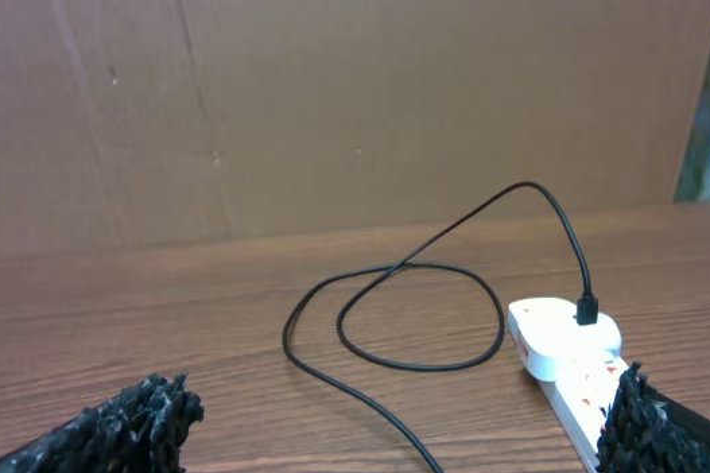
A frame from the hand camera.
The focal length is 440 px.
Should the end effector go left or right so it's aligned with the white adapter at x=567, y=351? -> right
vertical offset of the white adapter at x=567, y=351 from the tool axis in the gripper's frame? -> 124 mm down
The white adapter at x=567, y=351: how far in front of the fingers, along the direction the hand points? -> 172 mm
